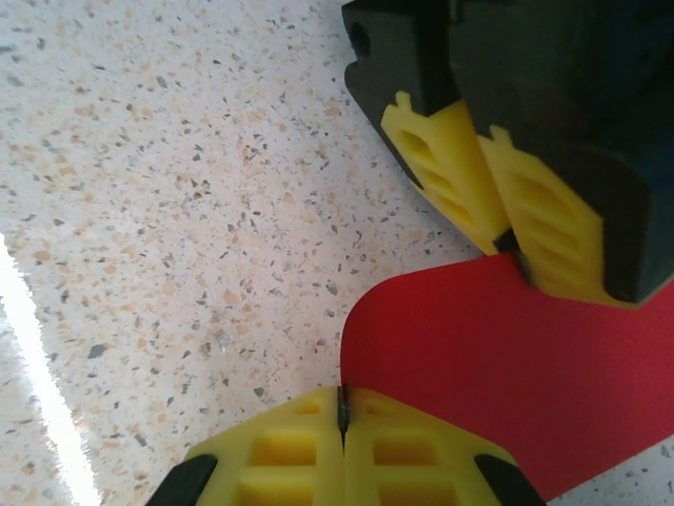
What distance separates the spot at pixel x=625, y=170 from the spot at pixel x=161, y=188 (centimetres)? 12.5 centimetres.
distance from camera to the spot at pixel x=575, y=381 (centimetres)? 12.1 centimetres.
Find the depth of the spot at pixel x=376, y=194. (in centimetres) 14.9 centimetres.
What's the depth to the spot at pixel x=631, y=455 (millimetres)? 144 millimetres.
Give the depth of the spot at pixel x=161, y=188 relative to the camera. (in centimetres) 13.3 centimetres.
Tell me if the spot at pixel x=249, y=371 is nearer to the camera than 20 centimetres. Yes.
